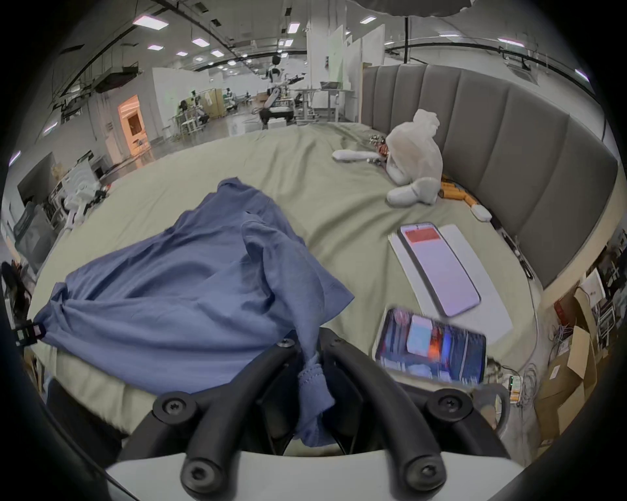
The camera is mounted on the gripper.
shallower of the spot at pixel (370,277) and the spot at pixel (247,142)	the spot at pixel (370,277)
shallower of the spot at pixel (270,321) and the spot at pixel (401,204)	the spot at pixel (270,321)
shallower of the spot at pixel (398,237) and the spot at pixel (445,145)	the spot at pixel (398,237)
